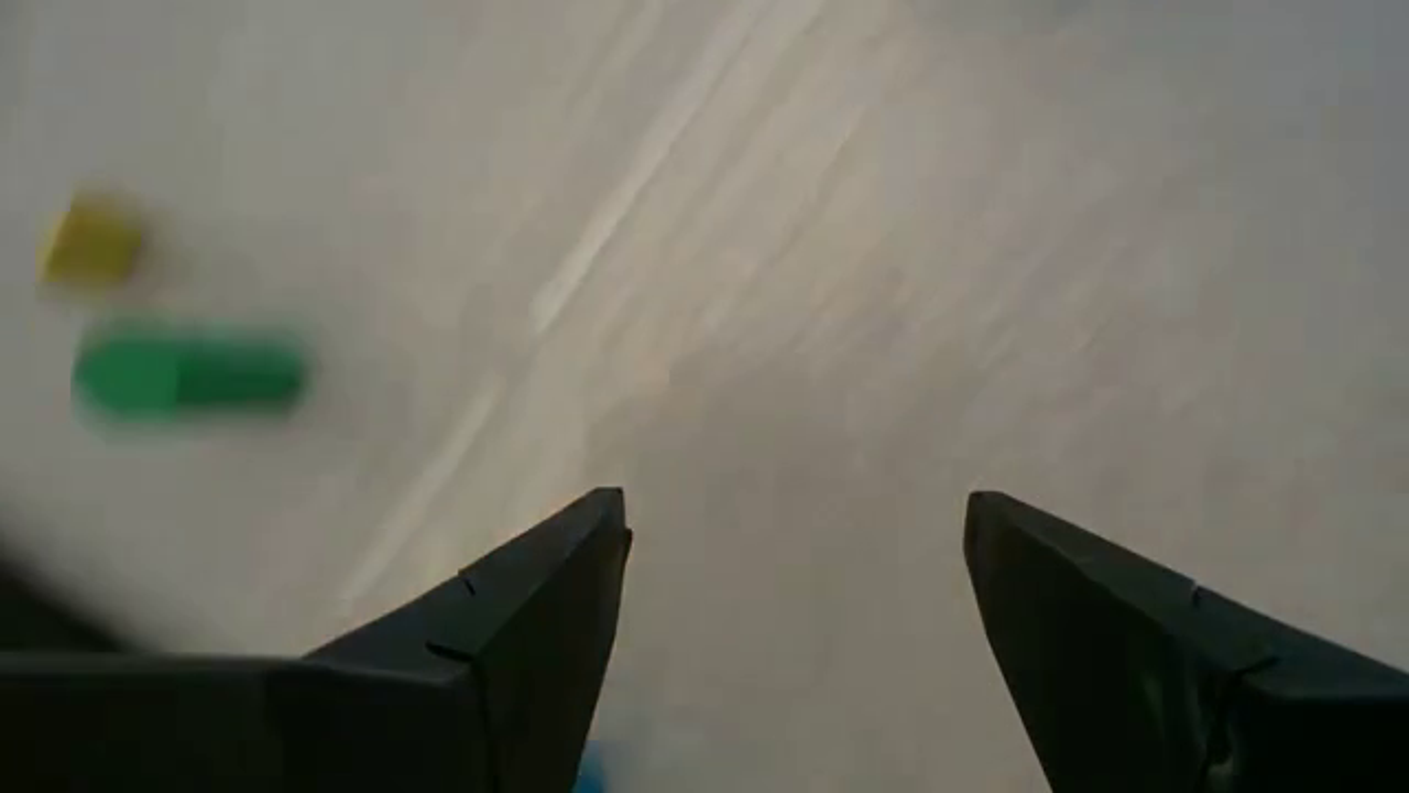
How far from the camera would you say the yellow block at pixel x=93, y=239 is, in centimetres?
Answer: 23.9
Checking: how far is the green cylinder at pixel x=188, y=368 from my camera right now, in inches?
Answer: 8.0
